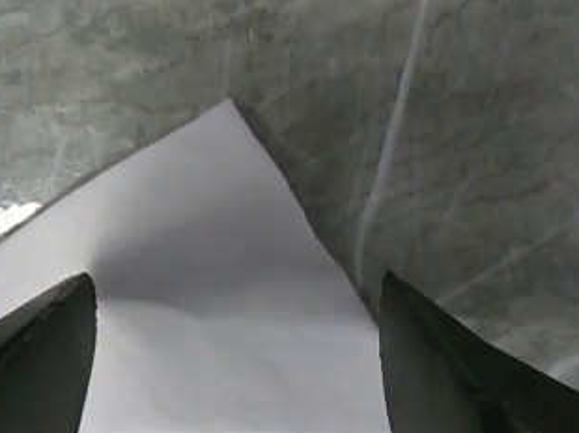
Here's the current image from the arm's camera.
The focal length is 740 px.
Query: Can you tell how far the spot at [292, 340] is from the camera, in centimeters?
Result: Looks like 16.0 centimeters.
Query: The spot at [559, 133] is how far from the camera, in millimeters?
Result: Somewhere near 138 millimeters.
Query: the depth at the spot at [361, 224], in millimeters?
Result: That's 148 millimeters.
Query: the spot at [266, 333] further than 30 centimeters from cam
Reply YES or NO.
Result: NO
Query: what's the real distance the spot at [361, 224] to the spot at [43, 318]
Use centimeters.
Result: It comes to 6.4 centimeters.
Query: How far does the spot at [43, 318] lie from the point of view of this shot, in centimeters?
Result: Approximately 11.4 centimeters.
